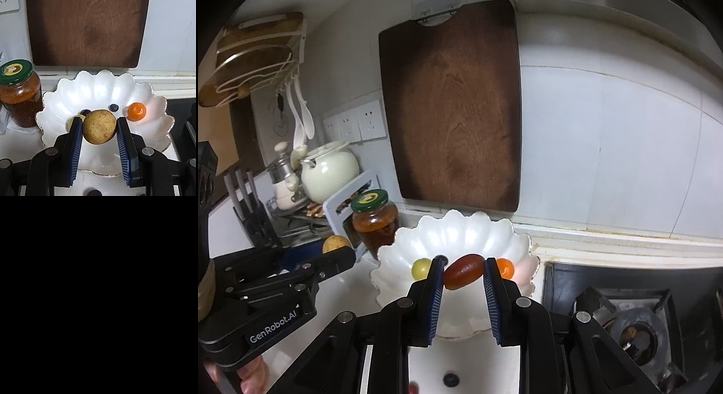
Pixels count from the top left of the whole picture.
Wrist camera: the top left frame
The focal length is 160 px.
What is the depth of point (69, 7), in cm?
30.6
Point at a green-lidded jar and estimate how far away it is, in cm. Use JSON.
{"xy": [19, 94], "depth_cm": 28.3}
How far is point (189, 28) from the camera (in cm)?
37.1
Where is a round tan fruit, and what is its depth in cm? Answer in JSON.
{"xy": [99, 127], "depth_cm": 10.7}
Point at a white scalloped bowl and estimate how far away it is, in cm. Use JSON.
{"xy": [62, 91], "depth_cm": 37.8}
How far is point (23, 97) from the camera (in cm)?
28.7
